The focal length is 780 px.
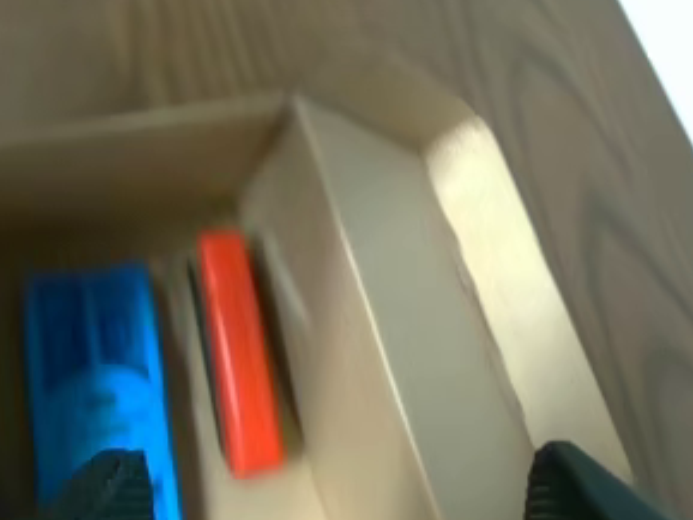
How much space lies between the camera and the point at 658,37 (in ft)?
1.71

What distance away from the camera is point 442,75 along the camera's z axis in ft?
1.51

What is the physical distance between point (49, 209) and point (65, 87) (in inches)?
3.44

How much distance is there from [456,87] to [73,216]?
23.9 cm

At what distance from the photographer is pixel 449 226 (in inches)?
16.06

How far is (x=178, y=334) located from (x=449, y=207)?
15.5 centimetres

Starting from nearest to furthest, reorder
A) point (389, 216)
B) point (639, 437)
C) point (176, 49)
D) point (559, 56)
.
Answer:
point (389, 216) < point (176, 49) < point (639, 437) < point (559, 56)

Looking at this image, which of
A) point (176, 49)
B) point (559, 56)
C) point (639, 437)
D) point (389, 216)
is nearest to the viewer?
point (389, 216)

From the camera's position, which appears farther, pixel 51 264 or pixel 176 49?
pixel 176 49

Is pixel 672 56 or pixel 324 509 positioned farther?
pixel 672 56

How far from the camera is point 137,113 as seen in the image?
384mm

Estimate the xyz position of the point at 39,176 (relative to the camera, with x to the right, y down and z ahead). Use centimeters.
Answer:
(-11.4, -3.1, 28.4)

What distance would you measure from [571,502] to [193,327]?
29.5cm

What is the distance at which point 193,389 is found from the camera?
1.156 ft

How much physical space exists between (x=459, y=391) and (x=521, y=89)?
0.738 feet

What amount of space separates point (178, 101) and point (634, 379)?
29.1 centimetres

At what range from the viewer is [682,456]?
0.44m

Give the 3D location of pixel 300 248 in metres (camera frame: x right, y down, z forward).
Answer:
(-0.019, -0.005, 0.324)

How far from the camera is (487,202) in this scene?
40.4 centimetres

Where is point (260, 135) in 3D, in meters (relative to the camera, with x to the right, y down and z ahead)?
(-0.035, -0.051, 0.312)

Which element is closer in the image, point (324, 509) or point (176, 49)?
point (324, 509)

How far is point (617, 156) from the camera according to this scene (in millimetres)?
489

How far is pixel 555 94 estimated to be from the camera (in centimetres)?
48.6
